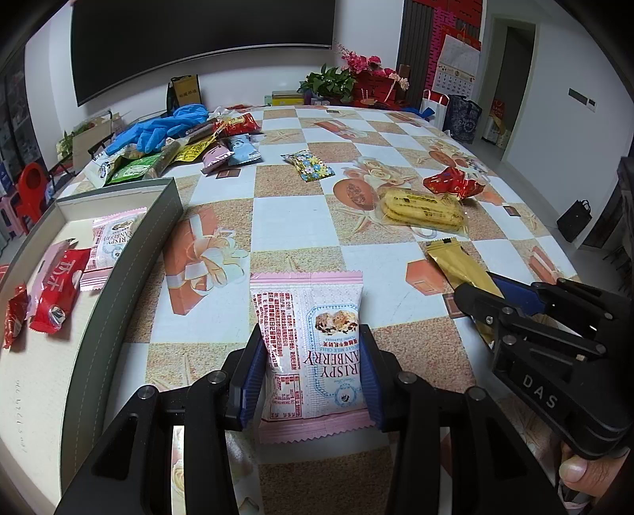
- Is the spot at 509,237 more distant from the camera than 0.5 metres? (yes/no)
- no
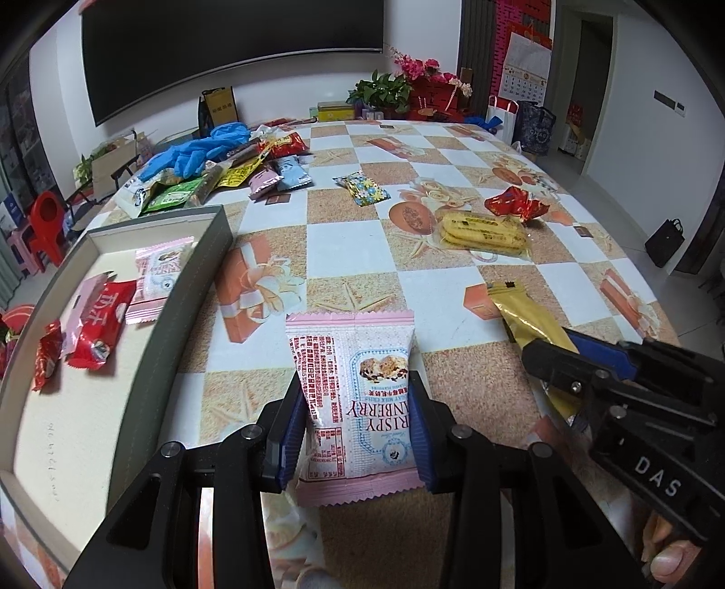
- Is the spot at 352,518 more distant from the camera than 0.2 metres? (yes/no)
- no
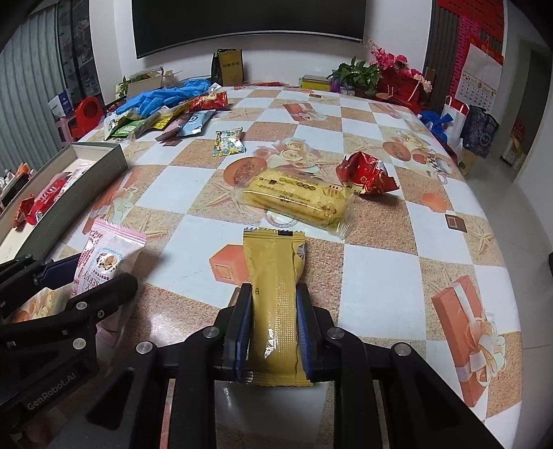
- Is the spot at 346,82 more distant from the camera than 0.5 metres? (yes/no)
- yes
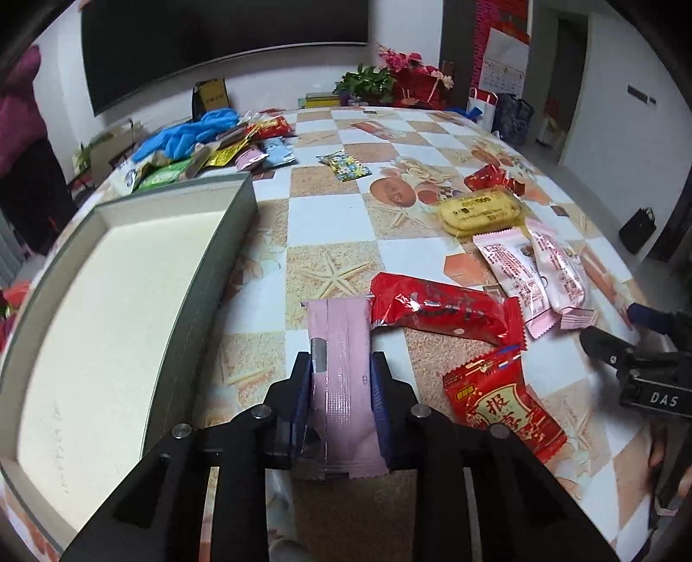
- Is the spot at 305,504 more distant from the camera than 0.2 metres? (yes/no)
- no
